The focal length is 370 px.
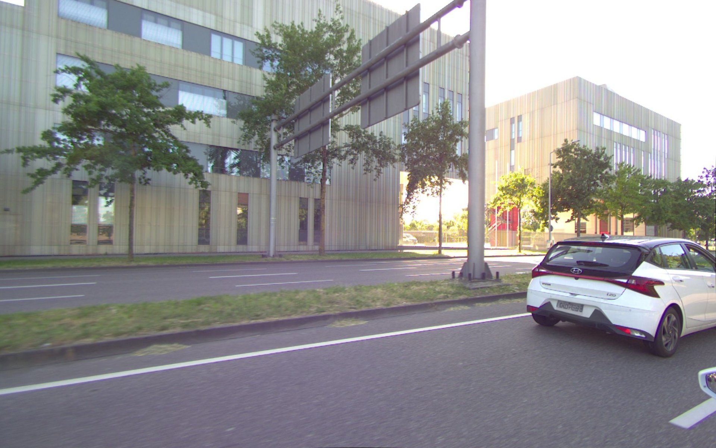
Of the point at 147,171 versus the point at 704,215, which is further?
the point at 704,215

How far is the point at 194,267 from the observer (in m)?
14.7

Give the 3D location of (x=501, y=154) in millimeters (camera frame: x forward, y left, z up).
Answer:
(61679, -23640, 11646)

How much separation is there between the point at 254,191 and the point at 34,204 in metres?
12.4

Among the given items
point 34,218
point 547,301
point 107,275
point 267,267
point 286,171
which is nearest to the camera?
point 547,301

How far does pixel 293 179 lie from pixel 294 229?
3.83 metres

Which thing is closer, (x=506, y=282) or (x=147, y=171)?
(x=506, y=282)

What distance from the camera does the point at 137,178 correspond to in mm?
20307

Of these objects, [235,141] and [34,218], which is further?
[235,141]

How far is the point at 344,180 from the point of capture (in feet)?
104

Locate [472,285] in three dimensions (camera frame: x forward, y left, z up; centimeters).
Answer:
(808, -246, -125)

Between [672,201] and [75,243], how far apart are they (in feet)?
232

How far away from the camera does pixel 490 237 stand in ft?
137

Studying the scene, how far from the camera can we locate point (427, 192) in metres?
28.4

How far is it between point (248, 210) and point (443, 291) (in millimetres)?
22346

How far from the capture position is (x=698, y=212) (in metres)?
53.9

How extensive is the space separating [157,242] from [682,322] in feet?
84.8

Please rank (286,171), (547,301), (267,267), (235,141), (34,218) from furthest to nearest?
(286,171) > (235,141) > (34,218) > (267,267) > (547,301)

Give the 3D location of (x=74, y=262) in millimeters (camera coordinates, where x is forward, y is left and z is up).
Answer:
(15256, 11878, -1424)

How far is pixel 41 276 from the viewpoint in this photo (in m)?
11.1

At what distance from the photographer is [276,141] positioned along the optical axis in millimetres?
20426

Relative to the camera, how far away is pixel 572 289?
14.1 ft

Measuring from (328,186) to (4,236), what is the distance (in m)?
20.2
